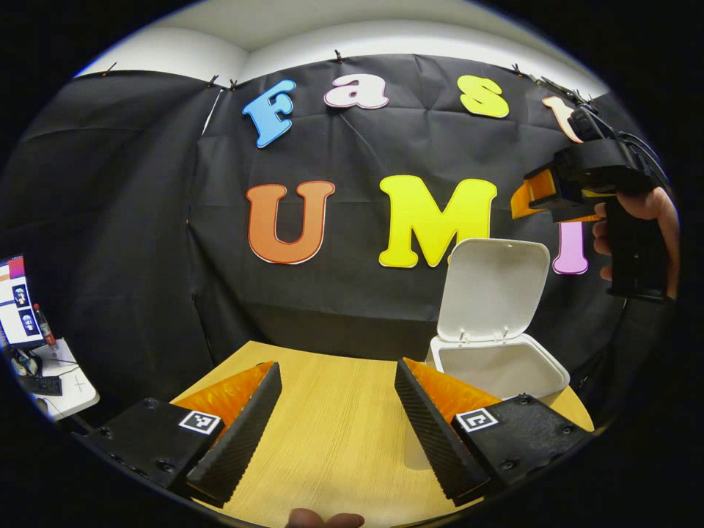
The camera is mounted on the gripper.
Q: Please tell me the depth of the point at (270,105) as seen from the camera.
A: 24.3 inches
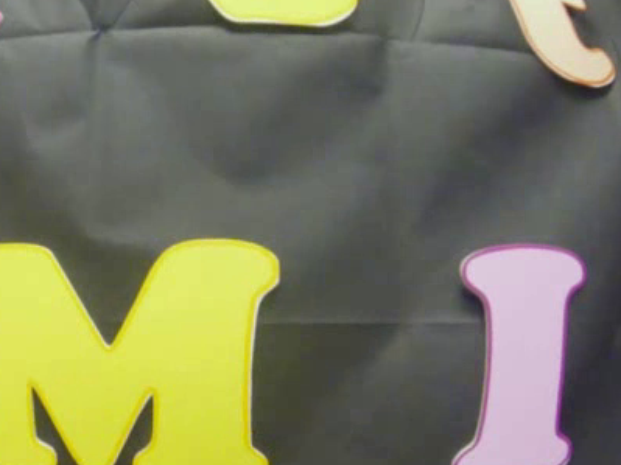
Q: Please tell me the depth of the point at (179,173) as seen from the camera.
A: 20.3 inches
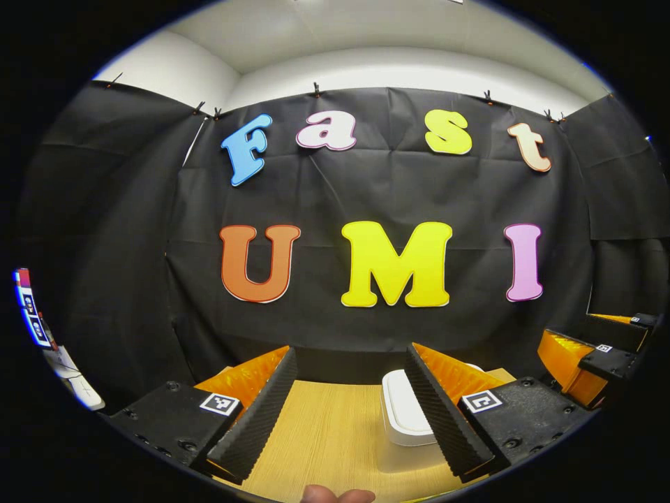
Q: Please tell me the depth of the point at (188,372) as seen from the camera.
A: 24.2 inches
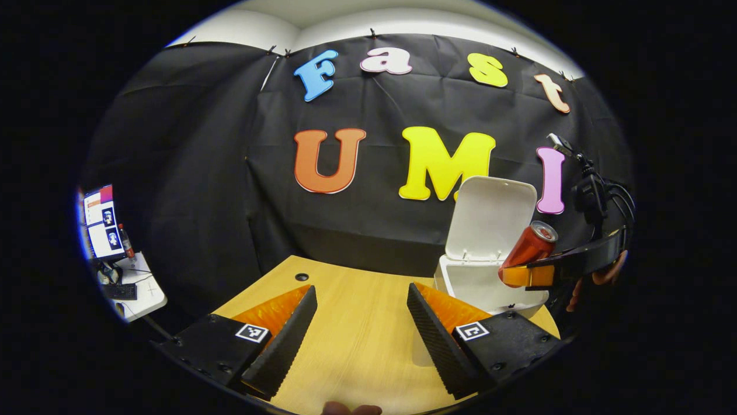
Q: Please tell me the depth of the point at (491,141) as seen from the camera.
A: 20.8 inches
